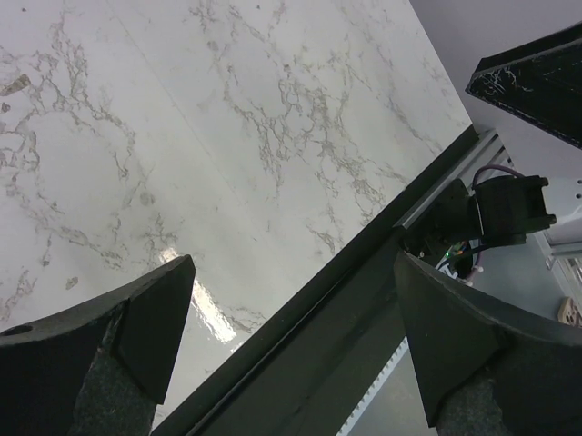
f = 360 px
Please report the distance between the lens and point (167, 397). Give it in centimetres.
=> 30.6
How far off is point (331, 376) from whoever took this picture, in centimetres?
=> 39.5
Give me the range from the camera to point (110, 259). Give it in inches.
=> 11.9
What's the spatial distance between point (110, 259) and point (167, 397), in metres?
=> 0.129
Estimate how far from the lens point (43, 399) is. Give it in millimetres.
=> 63
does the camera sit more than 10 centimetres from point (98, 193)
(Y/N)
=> Y
